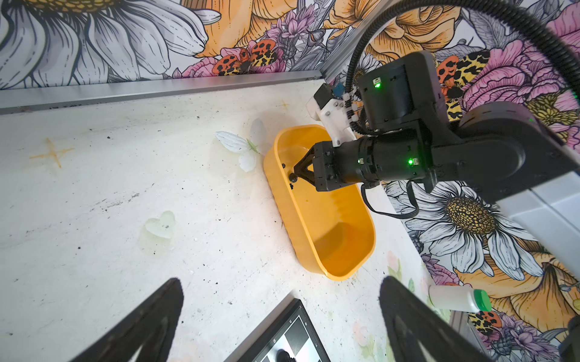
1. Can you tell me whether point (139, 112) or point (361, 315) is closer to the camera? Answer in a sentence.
Point (139, 112) is closest.
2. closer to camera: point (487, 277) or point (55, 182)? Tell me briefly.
Point (55, 182), I think.
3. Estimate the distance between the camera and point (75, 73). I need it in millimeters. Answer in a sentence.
That's 265 millimeters.
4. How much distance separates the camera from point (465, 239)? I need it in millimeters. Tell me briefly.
Estimated at 541 millimeters.
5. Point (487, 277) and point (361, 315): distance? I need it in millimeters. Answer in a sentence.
They're about 418 millimeters apart.
